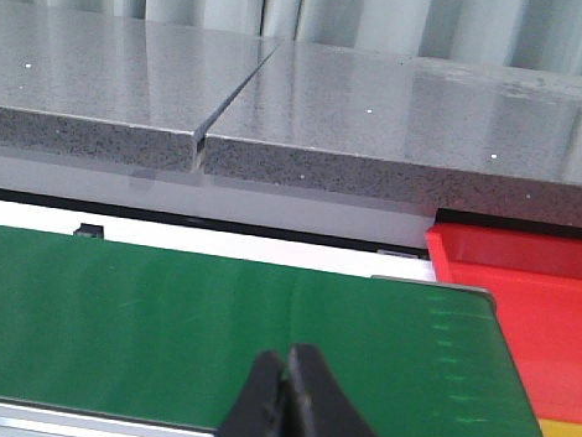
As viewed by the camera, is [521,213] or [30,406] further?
[521,213]

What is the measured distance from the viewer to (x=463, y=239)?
0.558 metres

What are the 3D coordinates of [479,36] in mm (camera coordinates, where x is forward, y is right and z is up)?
(1176, 357, 344)

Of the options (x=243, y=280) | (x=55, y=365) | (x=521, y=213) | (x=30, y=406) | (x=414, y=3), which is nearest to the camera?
(x=30, y=406)

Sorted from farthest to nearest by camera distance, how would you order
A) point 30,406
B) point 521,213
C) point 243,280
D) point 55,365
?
1. point 521,213
2. point 243,280
3. point 55,365
4. point 30,406

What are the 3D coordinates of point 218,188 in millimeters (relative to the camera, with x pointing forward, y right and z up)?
(570, -68, 28)

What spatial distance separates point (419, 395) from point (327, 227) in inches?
11.75

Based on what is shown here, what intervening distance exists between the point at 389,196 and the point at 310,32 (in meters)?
0.689

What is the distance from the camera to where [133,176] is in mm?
572

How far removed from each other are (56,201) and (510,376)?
451 mm

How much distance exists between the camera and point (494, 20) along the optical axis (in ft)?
3.784

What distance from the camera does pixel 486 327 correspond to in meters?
0.354

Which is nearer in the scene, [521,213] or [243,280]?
[243,280]

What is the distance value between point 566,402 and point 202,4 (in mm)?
987

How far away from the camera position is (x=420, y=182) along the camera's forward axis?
0.533 m

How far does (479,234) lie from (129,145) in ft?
1.066

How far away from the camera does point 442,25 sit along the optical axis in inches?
46.77

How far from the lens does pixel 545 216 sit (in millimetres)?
533

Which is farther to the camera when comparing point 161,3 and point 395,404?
point 161,3

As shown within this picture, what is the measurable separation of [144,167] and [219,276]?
22.7 centimetres

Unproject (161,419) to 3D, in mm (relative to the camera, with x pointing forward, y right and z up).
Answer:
(261, -56, -86)

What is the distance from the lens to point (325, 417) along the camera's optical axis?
0.086 m

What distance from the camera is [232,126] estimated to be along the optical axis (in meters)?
0.567
